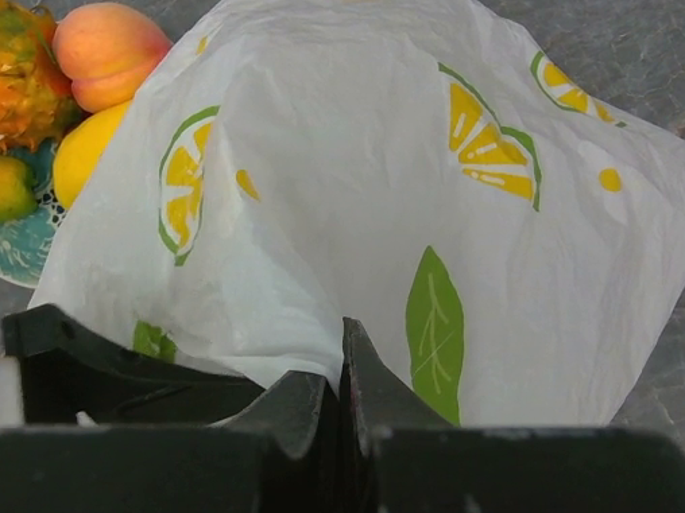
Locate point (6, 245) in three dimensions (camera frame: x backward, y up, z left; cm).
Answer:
(-39.6, 0.8, 25.3)

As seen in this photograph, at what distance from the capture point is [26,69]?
13.21 inches

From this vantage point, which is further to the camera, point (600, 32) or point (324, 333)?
point (600, 32)

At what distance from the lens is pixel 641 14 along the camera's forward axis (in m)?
0.358

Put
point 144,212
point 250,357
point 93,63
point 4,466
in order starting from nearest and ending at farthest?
point 4,466, point 250,357, point 144,212, point 93,63

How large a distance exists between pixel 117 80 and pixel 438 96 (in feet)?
0.751

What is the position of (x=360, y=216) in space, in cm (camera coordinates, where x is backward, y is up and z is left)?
(-18.7, 1.4, -0.6)

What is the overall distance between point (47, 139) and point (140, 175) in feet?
0.659

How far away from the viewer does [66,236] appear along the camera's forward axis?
24.8 cm

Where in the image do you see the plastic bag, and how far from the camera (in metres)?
[364, 175], 0.193 metres

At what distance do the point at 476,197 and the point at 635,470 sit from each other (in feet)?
0.651

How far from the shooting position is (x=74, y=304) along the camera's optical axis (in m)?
0.236

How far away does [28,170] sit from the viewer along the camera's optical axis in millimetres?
385

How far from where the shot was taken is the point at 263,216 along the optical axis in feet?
0.513

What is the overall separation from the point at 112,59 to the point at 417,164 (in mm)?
238

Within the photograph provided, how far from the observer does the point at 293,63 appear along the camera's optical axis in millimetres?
195

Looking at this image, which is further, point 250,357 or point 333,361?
point 250,357

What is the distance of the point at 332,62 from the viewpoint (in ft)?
0.664
